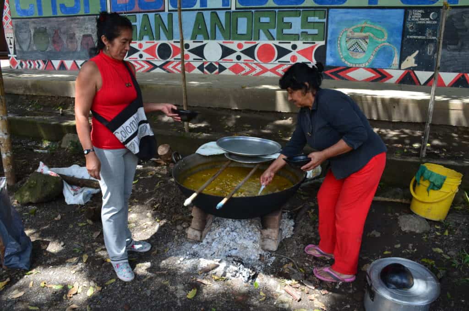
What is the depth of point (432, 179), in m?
3.705
